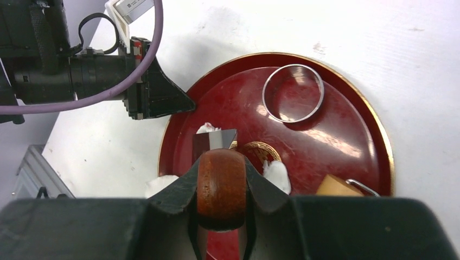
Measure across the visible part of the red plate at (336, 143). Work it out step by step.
Real span: about 25.3 cm
Edges: (195, 110), (387, 138)
Span in pixels = sqrt((387 - 195)^2 + (138 - 110)^2) = 194 px
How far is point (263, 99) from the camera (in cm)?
30.4
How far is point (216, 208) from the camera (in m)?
0.084
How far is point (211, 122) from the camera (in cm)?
35.6
